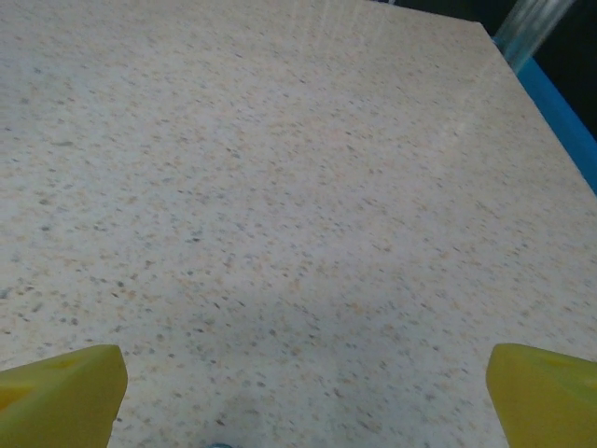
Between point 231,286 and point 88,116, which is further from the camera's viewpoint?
point 88,116

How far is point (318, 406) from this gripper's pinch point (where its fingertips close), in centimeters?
8.4

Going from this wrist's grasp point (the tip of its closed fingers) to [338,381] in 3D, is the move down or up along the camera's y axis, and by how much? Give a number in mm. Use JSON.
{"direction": "down", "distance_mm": 38}

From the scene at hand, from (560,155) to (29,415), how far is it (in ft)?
1.290

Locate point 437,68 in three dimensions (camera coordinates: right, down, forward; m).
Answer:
(0.139, -0.161, 0.366)

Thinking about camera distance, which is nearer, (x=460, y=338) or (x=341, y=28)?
(x=460, y=338)

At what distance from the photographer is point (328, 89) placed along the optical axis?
305 millimetres

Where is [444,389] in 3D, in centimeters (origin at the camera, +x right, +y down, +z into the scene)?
(7.2, 8.0, 17.9)

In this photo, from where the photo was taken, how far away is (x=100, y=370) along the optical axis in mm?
84

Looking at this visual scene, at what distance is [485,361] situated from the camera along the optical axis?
193 mm

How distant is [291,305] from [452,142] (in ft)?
0.668

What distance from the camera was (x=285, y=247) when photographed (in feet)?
0.681

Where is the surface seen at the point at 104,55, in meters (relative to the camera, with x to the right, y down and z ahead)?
(-0.146, -0.129, 0.270)

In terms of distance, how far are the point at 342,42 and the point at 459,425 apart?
0.333 metres

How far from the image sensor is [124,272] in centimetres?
18.0

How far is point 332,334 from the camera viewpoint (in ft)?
0.604

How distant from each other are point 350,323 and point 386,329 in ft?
0.066

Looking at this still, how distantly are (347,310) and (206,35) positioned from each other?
26.4 centimetres

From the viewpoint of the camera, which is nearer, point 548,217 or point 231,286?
point 231,286

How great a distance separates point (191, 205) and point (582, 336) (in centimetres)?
24.3

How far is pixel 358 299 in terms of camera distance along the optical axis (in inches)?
7.82

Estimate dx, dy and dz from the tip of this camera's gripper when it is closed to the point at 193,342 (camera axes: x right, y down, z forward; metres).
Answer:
(-0.050, 0.018, 0.075)

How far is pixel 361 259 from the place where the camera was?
213 millimetres

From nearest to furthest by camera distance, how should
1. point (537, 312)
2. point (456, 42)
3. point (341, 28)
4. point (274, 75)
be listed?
point (537, 312), point (274, 75), point (341, 28), point (456, 42)

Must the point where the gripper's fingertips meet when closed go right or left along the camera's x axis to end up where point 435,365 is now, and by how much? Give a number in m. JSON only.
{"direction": "right", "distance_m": 0.068}

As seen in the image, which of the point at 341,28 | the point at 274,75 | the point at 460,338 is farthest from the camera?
the point at 341,28

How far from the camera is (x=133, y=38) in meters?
0.290
